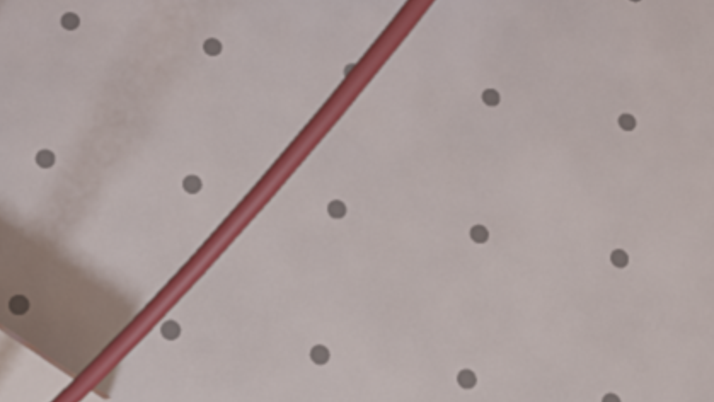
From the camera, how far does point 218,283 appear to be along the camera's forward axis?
51.1cm

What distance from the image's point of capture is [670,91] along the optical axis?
567 millimetres

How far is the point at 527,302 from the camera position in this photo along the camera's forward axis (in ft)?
1.753

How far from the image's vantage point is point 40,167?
50.6cm

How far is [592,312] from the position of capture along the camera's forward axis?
53.9 cm
